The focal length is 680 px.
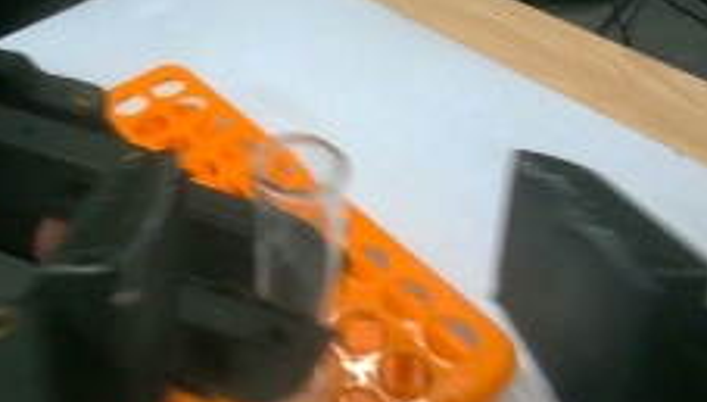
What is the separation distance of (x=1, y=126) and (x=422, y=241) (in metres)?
0.233

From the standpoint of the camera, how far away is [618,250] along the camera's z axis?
7.9 centimetres

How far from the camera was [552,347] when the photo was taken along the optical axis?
0.092 metres

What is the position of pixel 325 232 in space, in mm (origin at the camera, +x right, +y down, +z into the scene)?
(-5, 5, 116)

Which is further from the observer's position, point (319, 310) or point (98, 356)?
point (319, 310)

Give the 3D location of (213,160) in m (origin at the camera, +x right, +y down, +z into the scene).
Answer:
(-0.066, -0.019, 0.311)

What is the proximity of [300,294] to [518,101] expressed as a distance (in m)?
0.315

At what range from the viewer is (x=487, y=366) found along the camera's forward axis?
23.8 cm

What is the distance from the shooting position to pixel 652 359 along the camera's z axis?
7.7 cm

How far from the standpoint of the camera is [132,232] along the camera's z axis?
3.03 inches

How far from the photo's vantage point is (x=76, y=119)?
0.146 metres

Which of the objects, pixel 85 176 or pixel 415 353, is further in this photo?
pixel 415 353

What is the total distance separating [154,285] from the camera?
7.7 cm

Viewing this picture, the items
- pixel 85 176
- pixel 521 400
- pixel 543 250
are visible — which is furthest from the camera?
pixel 521 400

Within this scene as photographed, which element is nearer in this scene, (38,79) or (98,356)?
(98,356)

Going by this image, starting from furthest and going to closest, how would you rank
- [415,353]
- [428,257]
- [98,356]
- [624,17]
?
[624,17], [428,257], [415,353], [98,356]

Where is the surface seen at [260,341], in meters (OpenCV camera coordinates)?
(-0.017, 0.024, 0.118)

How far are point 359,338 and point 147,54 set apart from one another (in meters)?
0.295

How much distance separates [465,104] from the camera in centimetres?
41.0

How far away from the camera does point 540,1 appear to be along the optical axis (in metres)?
1.587

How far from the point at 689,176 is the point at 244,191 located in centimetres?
23.0

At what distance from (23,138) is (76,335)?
8.0 centimetres

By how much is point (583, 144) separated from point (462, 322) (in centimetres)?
17.5
